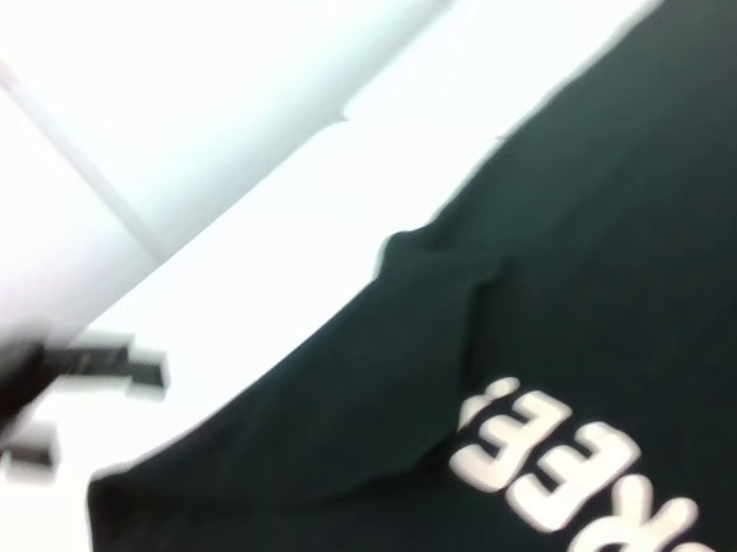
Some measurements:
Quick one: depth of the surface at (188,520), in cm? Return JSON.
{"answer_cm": 48.0}
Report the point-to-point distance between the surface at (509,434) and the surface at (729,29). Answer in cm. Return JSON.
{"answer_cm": 33.3}
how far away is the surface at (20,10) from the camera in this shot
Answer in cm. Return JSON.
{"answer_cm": 72.3}
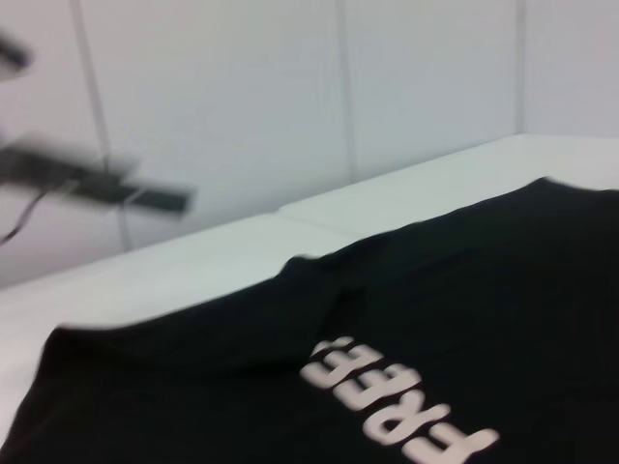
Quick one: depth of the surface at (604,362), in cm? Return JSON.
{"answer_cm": 39.3}
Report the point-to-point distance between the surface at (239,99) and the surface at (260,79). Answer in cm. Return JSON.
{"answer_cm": 4.5}
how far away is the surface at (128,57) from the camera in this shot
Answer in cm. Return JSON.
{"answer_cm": 79.2}
